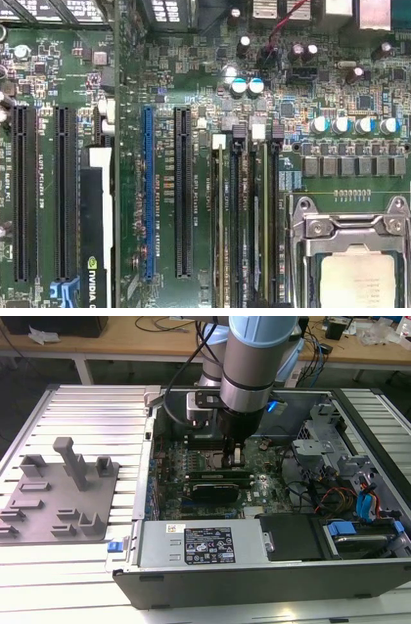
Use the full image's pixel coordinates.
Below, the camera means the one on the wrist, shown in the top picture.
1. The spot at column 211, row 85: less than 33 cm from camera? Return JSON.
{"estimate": true}
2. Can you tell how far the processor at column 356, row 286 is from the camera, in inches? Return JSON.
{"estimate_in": 8.0}
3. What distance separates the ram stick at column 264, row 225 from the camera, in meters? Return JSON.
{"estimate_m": 0.208}
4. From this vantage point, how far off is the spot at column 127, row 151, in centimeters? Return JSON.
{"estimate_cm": 15.5}
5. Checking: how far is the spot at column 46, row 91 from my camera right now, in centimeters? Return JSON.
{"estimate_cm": 21.5}
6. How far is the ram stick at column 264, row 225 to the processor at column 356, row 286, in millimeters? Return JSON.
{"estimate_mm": 62}
